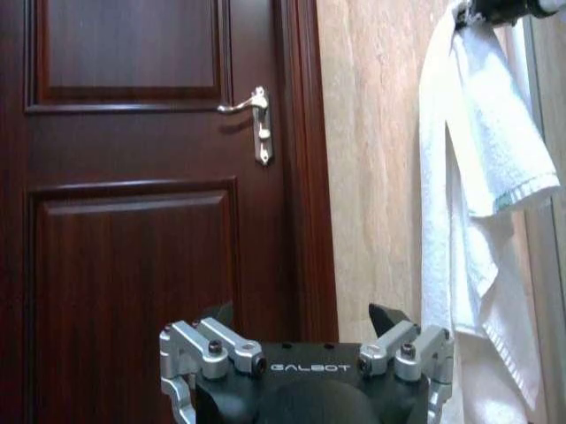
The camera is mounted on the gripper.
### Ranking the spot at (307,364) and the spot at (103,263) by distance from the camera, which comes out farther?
the spot at (103,263)

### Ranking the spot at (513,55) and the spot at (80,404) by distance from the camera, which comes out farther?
the spot at (513,55)

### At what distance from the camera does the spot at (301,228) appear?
59.4 centimetres

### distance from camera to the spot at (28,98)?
60.1 centimetres

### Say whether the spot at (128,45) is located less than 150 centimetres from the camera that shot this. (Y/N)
Y

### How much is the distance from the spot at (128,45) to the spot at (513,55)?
88.9 centimetres

